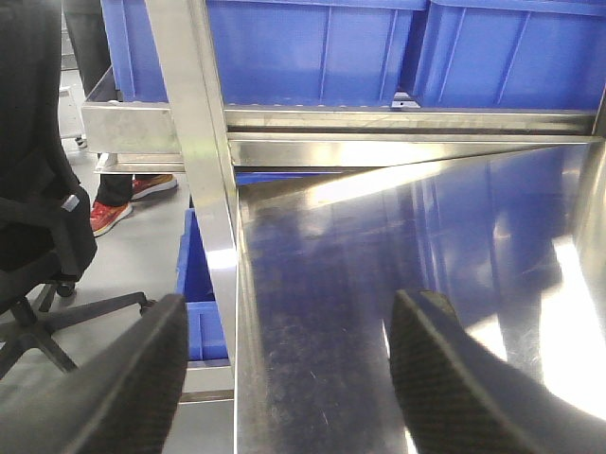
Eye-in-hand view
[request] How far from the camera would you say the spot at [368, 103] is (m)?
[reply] 0.763 m
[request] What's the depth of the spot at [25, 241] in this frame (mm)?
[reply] 1094 mm
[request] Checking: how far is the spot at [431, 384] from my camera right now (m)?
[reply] 0.089 m
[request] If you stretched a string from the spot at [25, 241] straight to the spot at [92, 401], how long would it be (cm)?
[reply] 118.0 cm
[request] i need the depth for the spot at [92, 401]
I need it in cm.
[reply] 7.2 cm
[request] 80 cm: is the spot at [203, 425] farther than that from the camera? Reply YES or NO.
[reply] YES
